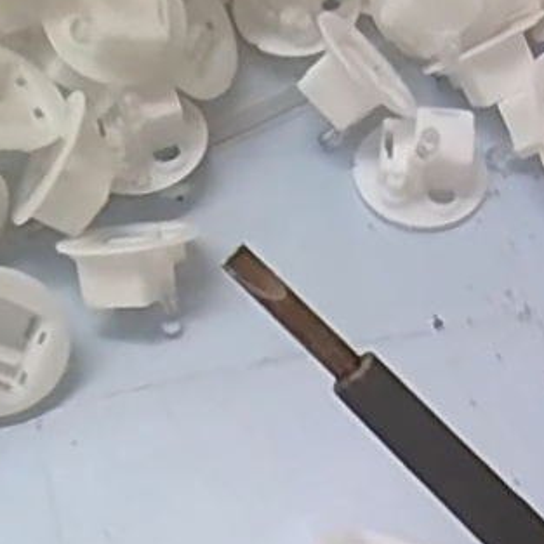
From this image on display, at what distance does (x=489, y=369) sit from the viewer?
0.251m

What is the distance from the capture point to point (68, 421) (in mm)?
246

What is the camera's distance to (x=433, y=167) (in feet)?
0.866

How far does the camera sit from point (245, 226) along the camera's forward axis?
27.2 centimetres

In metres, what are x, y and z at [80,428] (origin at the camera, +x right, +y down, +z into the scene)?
(-0.043, 0.035, 0.245)

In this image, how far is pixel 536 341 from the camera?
0.834 ft

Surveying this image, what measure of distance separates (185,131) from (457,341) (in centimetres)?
8.2

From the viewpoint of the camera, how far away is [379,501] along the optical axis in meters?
0.232

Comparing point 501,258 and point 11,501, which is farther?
point 501,258

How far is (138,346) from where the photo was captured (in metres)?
0.256

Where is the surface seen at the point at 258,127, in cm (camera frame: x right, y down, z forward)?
(-0.4, -3.7, 28.5)

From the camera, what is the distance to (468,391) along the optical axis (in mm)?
248

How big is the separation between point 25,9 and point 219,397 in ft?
0.324

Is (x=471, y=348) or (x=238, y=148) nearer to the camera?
(x=471, y=348)

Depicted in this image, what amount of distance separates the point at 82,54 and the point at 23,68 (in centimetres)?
1.5

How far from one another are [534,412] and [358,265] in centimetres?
5.4

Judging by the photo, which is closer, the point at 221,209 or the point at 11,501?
the point at 11,501

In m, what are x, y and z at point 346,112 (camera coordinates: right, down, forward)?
(0.018, -0.039, 0.265)

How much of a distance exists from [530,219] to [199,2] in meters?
0.100

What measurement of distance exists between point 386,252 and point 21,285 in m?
0.087

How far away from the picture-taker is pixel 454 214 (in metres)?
0.269
